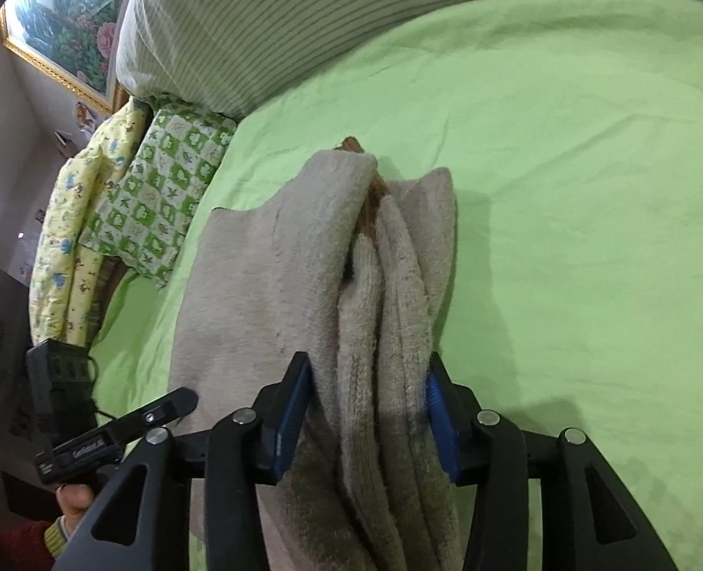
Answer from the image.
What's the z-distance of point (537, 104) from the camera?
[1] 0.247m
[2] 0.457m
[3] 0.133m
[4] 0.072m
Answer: [3] 0.133m
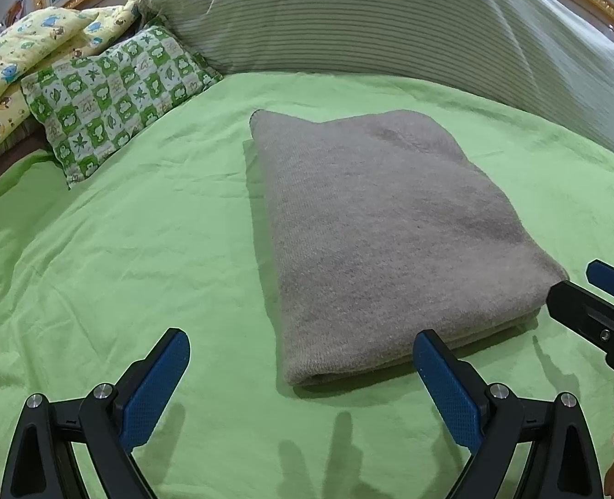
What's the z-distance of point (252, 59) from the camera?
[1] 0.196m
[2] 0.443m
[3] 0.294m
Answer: [2] 0.443m
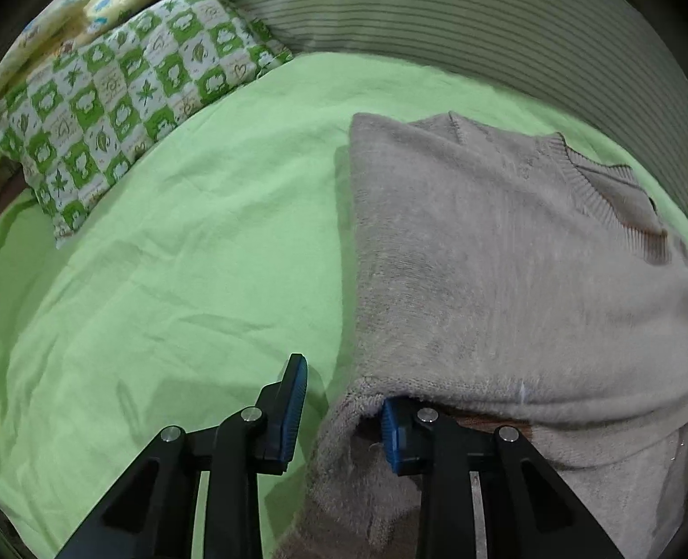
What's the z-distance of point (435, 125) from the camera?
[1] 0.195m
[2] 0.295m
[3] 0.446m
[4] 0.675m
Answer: [1] 0.195m
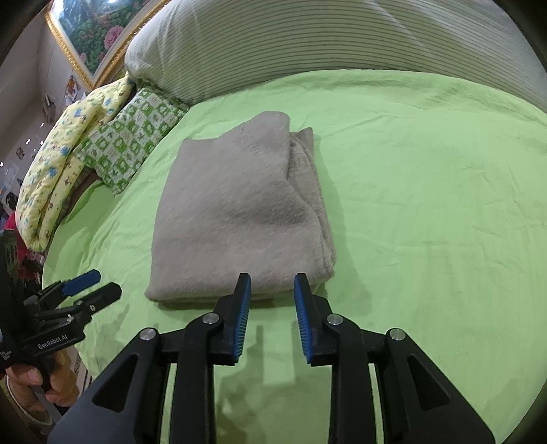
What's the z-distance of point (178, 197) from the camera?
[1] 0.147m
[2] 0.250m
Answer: [2] 0.250m
